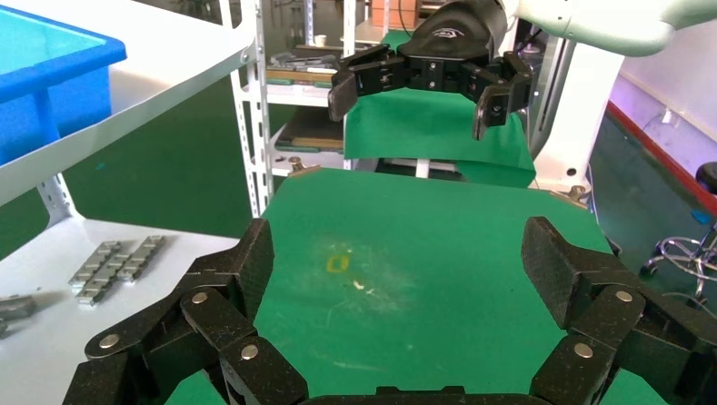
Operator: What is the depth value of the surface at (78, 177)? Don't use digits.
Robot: two hundred twenty-nine centimetres
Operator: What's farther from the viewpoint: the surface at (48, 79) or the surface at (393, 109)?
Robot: the surface at (393, 109)
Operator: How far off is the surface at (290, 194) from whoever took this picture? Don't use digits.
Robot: seventy-three centimetres
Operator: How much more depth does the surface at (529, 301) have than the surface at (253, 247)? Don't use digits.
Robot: forty centimetres
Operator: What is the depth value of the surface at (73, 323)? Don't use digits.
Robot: sixty-one centimetres
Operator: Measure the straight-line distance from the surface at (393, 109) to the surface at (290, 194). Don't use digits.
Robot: seventy-two centimetres
